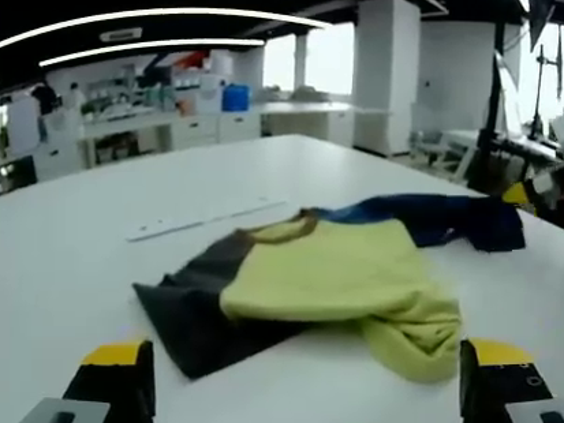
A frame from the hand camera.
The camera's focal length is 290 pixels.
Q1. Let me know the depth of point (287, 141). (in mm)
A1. 1100 mm

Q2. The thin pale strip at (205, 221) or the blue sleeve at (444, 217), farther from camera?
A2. the thin pale strip

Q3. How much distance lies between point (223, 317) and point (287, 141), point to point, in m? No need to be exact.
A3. 0.93 m

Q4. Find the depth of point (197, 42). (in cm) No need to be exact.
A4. 571 cm

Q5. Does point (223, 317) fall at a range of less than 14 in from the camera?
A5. yes

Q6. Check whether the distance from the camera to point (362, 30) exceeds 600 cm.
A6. no

